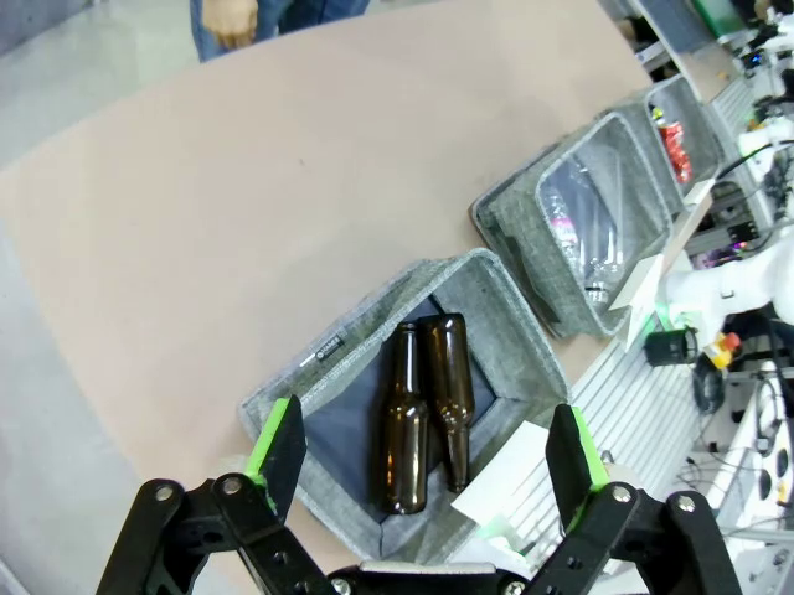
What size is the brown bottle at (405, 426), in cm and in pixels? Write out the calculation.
Actual size ≈ 20.5 cm
Opposite edges: (403, 514), (409, 323)
Apparent size = sqrt((409 - 403)^2 + (514 - 323)^2) = 191 px
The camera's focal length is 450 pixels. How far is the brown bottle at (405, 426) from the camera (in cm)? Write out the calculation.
Depth = focal length * actual size / apparent size = 450 * 20.5 / 191 = 48.3 cm
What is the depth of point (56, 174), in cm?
36.4
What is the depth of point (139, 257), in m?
0.399
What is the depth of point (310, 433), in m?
0.439
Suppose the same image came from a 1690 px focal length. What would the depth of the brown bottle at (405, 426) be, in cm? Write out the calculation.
Depth = focal length * actual size / apparent size = 1690 * 20.5 / 191 = 181.4 cm
